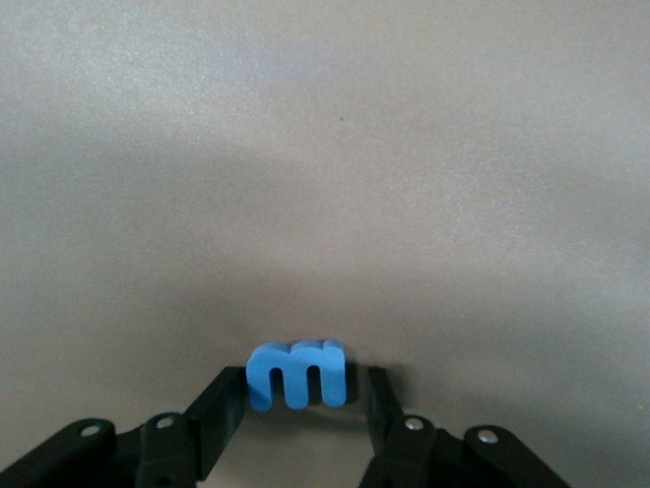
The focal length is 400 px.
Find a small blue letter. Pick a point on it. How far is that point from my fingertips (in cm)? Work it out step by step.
Where the fingertips would meet: at (303, 397), depth ~ 16.4 cm
Small blue letter: at (326, 355), depth ~ 14.0 cm
Forward = object depth - fingertip depth = 14.0 - 16.4 = -2.4 cm
Right of the fingertips ~ 1.0 cm
Down from the fingertips ~ -2.4 cm
Total distance = sqrt(forward**2 + right**2 + down**2) = sqrt((-2.4)**2 + 1.0**2 + (-2.4)**2) = 3.5 cm
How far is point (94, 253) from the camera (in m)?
0.14
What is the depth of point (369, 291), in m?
0.14
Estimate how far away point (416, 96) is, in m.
0.14
